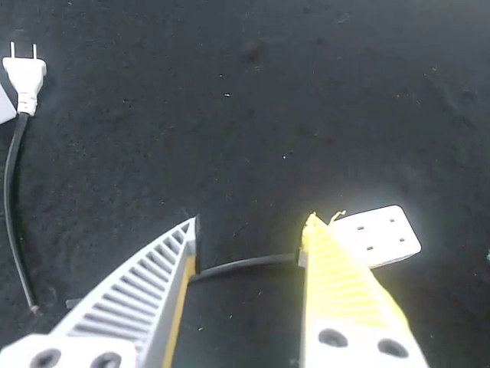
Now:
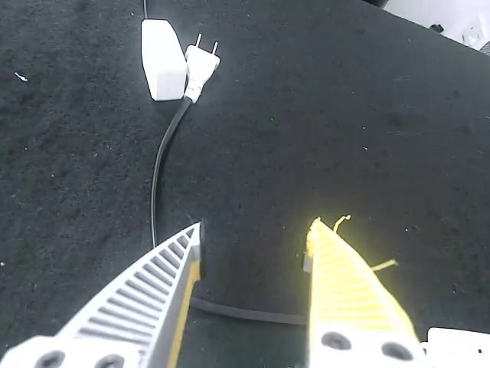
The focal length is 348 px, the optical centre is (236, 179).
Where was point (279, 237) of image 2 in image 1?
[162, 213]
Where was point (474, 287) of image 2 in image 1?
[361, 183]
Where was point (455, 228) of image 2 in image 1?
[331, 137]
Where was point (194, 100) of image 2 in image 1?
[31, 113]
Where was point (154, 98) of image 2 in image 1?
out of view
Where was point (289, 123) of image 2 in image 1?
[143, 99]
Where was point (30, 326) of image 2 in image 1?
out of view
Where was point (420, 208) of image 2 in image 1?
[295, 132]
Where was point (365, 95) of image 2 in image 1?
[215, 43]
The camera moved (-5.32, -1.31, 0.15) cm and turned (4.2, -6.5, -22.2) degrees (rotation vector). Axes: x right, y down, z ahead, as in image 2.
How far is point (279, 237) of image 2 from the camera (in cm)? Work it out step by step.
In image 1: (162, 213)
Lens distortion: small
With the camera's turn undone = (162, 213) rotated by (-4.2, 6.5, 22.2) degrees = (189, 215)
Disparity in x = 189 - 279 = -90 px
Pixels from centre = 189 - 236 = -47 px
Depth = (focal length * move right - pixels from centre * move ahead) / disparity = (348 * (-5.32) - (-47) * 0.15) / (-90) = (-1851.36 - (-7.05)) / (-90) = -1844.31 / (-90) = 20.5 cm
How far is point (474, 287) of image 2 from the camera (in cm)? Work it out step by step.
In image 1: (361, 183)
Lens distortion: small
With the camera's turn undone = (361, 183) rotated by (-4.2, 6.5, 22.2) degrees = (391, 266)
Disparity in x = 391 - 474 = -83 px
Pixels from centre = 391 - 236 = 155 px
Depth = (focal length * move right - pixels from centre * move ahead) / disparity = (348 * (-5.32) - 155 * 0.15) / (-83) = (-1851.36 - 23.25) / (-83) = -1874.61 / (-83) = 22.6 cm
